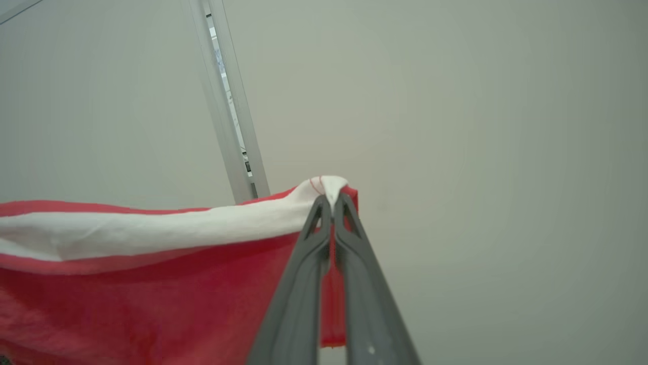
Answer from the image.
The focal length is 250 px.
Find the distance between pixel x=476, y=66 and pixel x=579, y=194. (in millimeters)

About 292 millimeters.

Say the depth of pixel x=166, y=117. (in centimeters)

Roughly 53.6 centimeters.

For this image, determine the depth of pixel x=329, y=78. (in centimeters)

Approximately 47.3 centimeters.

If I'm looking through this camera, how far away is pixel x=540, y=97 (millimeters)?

It's 416 millimeters away.

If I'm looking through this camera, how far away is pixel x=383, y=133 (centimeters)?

Maybe 47.0 centimeters.

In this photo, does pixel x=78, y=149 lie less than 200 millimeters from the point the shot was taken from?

no

